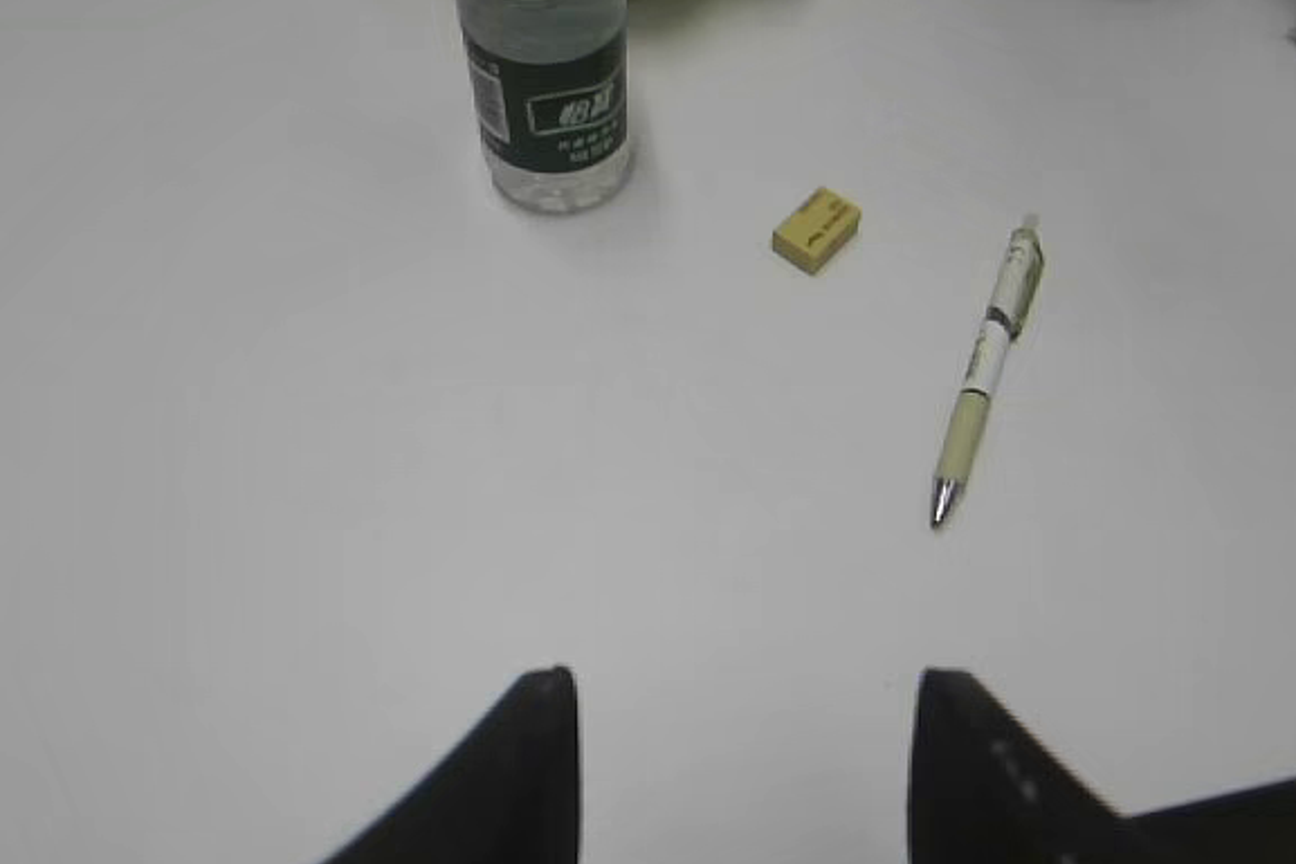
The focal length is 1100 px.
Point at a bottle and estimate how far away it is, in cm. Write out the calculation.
Location: (542, 16)
Edge pixels: (475, 85), (626, 80)
Span in pixels = sqrt((626 - 475)**2 + (85 - 80)**2) = 151 px
True span ~ 5.4 cm
Depth = focal length * true span / span in pixels = 1100 * 5.4 / 151 = 39.3 cm
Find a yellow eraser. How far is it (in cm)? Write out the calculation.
Location: (820, 225)
Edge pixels: (788, 259), (845, 202)
Span in pixels = sqrt((845 - 788)**2 + (259 - 202)**2) = 81 px
True span ~ 3.3 cm
Depth = focal length * true span / span in pixels = 1100 * 3.3 / 81 = 44.8 cm
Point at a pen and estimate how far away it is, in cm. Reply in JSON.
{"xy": [1005, 315], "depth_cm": 41.5}
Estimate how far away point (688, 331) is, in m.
0.417
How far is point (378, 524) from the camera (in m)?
0.372
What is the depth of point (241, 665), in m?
0.346
